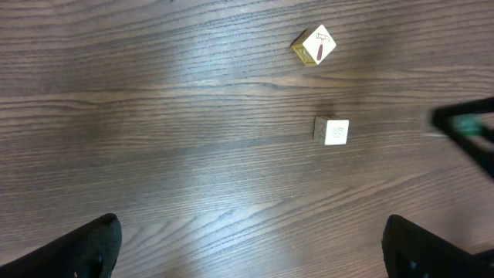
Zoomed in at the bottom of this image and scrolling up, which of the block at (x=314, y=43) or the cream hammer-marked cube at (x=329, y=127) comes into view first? the cream hammer-marked cube
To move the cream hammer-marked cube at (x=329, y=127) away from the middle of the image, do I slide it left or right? right
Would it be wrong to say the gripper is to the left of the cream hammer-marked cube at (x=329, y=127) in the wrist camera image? no
